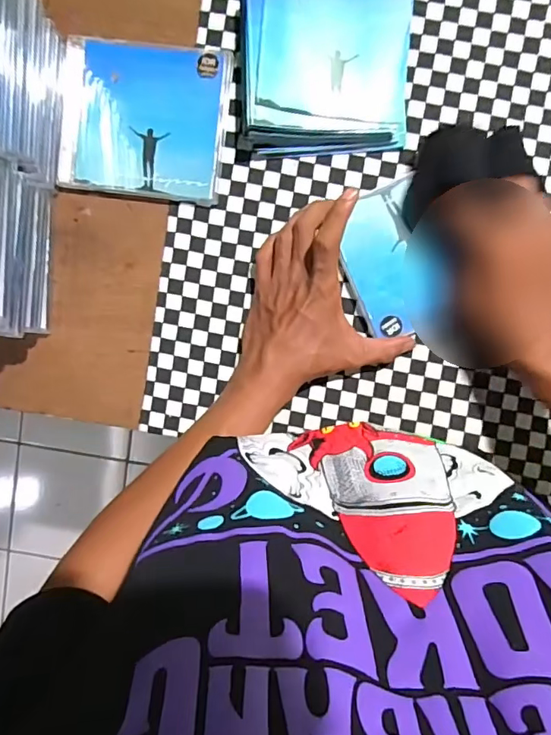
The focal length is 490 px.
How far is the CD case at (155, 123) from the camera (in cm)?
42.5
